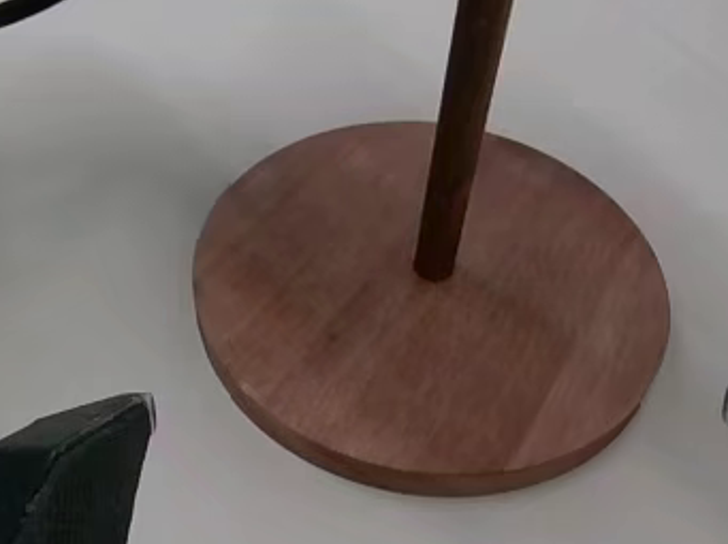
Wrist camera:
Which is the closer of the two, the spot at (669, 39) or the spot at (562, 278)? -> The spot at (562, 278).
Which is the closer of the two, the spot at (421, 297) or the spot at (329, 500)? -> The spot at (329, 500).
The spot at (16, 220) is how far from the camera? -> 26.1cm.
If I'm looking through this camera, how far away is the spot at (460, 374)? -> 22.4cm.
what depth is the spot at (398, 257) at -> 25.2cm.
